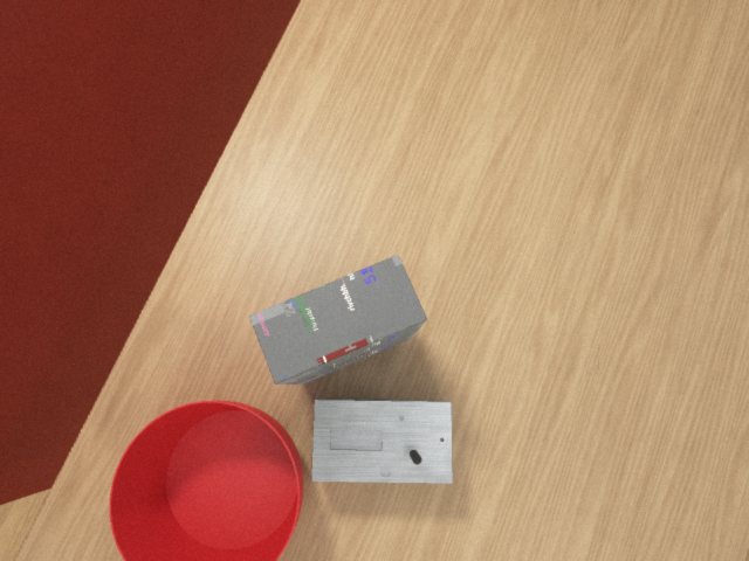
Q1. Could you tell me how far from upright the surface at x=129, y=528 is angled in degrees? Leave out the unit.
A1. 2

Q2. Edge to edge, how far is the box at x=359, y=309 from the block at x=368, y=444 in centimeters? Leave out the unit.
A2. 2.2

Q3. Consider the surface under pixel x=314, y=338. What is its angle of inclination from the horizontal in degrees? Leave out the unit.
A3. 0

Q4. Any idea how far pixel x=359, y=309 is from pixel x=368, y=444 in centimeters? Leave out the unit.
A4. 19.0

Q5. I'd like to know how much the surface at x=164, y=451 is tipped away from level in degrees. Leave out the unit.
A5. 77

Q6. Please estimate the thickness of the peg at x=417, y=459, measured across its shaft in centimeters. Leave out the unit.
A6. 0.9

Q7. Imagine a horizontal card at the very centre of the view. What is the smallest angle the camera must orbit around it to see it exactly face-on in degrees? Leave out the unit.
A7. 11

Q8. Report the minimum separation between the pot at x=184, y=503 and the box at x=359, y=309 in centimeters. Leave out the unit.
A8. 4.3

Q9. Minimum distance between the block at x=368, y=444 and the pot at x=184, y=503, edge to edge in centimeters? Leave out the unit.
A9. 0.8

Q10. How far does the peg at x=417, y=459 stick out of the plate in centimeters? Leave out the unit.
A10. 4.0

